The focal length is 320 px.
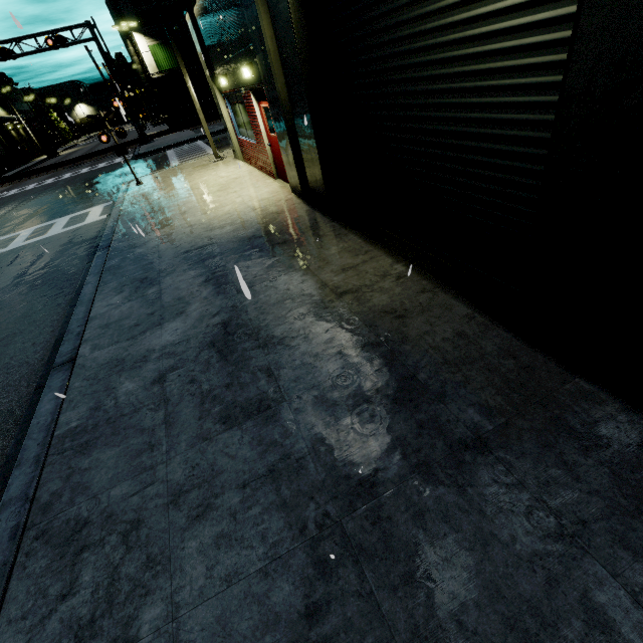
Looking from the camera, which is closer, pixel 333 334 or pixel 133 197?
pixel 333 334

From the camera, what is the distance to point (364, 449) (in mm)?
2727

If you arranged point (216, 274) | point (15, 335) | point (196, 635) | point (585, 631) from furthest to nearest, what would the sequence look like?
point (15, 335) > point (216, 274) > point (196, 635) > point (585, 631)

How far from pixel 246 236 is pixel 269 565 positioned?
20.0 feet

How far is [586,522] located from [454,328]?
198cm

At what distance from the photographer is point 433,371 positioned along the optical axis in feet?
10.5

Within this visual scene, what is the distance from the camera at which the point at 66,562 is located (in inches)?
99.8

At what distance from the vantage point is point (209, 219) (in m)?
8.53

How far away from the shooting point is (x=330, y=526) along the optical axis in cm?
233

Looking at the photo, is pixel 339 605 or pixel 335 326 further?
pixel 335 326

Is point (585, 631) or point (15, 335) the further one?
point (15, 335)

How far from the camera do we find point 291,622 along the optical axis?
6.48 feet

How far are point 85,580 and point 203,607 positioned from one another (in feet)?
3.35

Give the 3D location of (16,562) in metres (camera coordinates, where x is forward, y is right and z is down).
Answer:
(2.62, -2.48, 1.96)

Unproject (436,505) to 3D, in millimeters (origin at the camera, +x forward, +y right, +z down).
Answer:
(2291, 820, 1314)

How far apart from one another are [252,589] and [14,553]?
215 cm

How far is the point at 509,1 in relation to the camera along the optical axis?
2674 millimetres

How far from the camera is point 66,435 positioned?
3590 millimetres

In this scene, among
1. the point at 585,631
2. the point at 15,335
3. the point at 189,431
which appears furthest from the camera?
the point at 15,335

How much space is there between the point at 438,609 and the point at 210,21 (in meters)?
14.2

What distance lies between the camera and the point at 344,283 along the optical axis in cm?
476

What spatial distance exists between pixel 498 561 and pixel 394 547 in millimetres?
632

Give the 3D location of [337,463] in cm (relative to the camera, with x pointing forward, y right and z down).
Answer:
(268, 13, 119)
